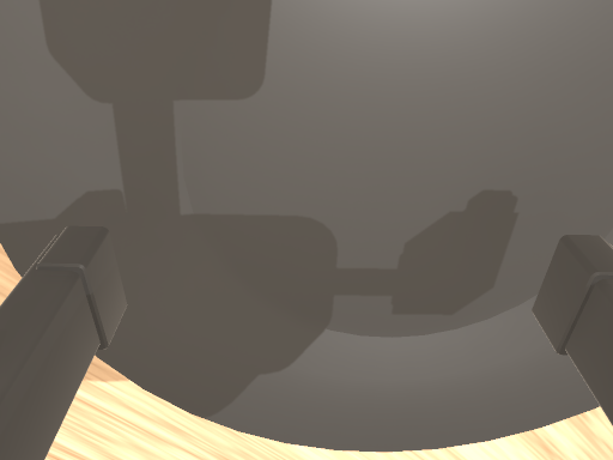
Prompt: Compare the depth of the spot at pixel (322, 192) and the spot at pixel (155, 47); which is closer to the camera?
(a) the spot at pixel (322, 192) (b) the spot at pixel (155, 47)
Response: (b) the spot at pixel (155, 47)

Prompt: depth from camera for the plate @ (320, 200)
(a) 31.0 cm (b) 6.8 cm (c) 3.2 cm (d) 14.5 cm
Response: (d) 14.5 cm

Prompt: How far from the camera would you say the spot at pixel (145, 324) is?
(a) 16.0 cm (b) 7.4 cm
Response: (a) 16.0 cm

